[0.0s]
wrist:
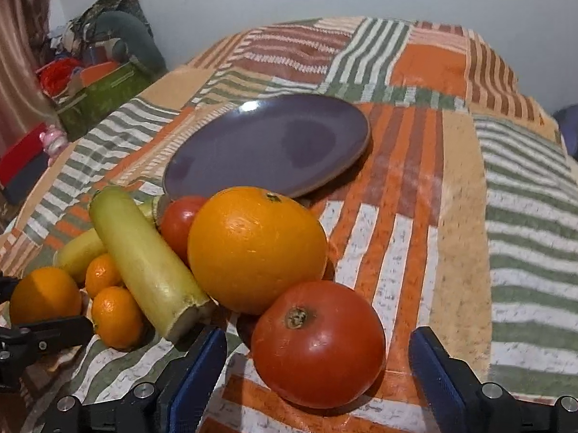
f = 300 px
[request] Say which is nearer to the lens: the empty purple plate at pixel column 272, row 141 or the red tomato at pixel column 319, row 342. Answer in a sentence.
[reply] Between the empty purple plate at pixel column 272, row 141 and the red tomato at pixel column 319, row 342, the one more in the foreground is the red tomato.
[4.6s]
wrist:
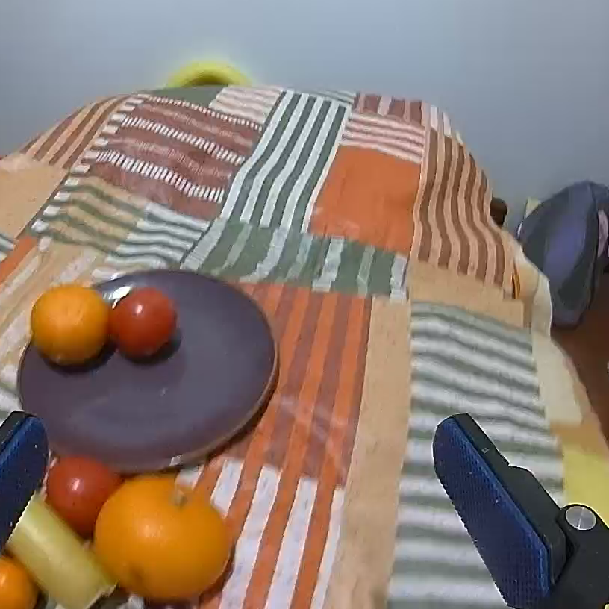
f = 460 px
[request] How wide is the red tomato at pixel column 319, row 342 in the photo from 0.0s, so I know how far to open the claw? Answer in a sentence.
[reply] Measured across, the red tomato at pixel column 319, row 342 in the photo from 0.0s comes to 1.8 inches.
